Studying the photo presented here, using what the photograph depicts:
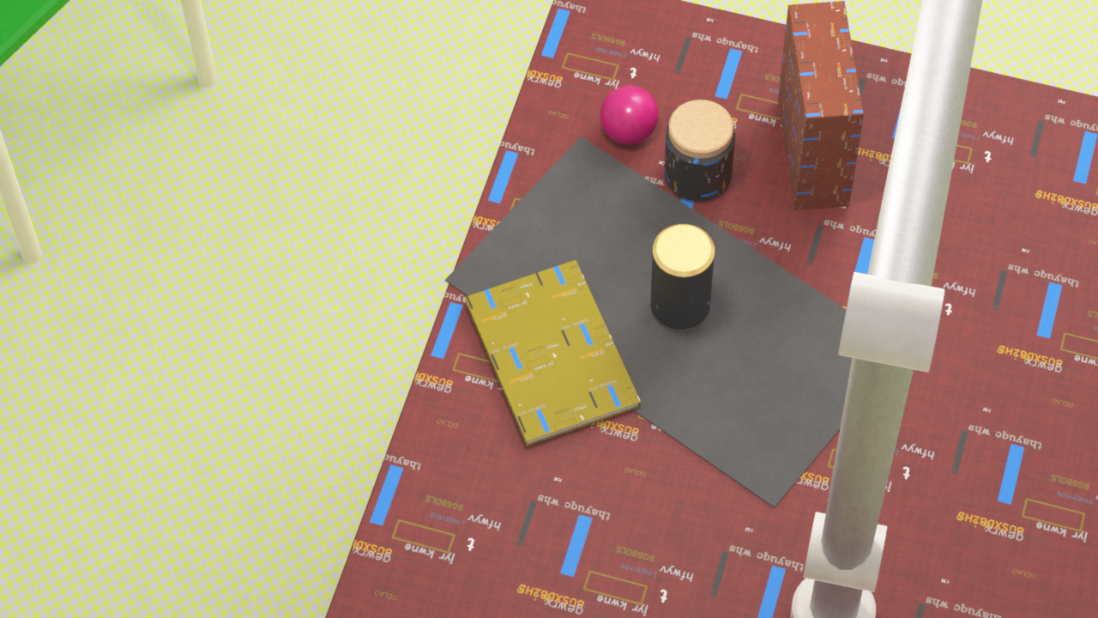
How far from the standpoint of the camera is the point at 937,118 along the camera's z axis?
7.022 feet

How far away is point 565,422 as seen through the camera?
9.255ft

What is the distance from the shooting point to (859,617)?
267.9cm

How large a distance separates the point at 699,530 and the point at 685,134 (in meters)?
0.446

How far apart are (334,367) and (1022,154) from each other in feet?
3.571

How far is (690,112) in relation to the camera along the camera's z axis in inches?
114.82

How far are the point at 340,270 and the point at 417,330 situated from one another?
147mm

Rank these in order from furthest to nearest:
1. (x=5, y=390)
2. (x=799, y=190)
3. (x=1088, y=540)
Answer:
(x=5, y=390), (x=799, y=190), (x=1088, y=540)

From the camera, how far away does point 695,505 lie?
9.134 ft

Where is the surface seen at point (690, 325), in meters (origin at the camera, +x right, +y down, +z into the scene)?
(0.154, 0.018, 2.879)

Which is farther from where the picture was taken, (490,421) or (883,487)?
(490,421)

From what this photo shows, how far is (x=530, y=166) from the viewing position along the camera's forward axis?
3004 mm

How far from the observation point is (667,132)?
2.925 m

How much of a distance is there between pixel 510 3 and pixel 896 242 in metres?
1.979

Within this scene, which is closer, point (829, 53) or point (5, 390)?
point (829, 53)

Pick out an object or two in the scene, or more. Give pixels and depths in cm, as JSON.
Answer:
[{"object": "can", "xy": [682, 276], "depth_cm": 278.7}, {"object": "ball", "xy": [629, 115], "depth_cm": 296.4}]

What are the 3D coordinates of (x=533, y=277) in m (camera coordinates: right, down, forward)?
(-0.017, -0.035, 2.913)

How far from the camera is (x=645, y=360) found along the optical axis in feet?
9.420
